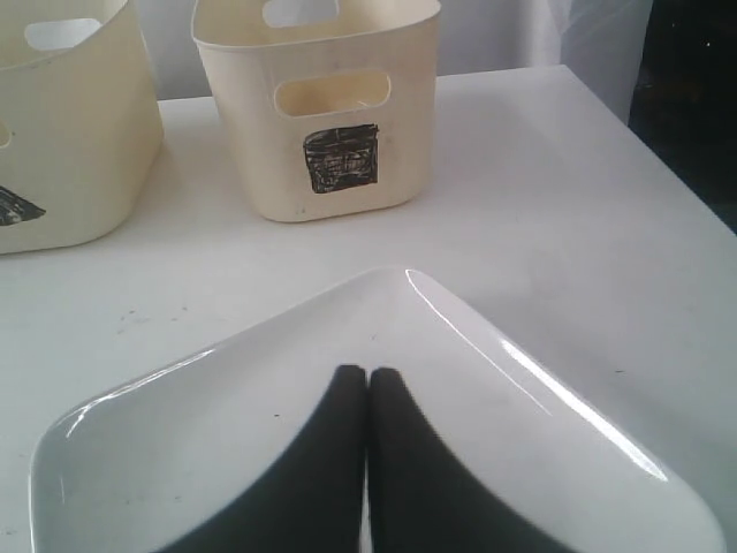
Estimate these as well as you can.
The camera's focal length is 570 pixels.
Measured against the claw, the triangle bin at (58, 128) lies left.
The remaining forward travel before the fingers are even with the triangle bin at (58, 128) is 0.319m.
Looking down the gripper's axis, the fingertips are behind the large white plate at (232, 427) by 0.162m.
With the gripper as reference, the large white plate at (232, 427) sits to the left.
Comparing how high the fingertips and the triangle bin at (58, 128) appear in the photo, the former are lower.
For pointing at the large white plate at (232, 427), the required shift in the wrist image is down.
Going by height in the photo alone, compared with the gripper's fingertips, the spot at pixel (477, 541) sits lower.
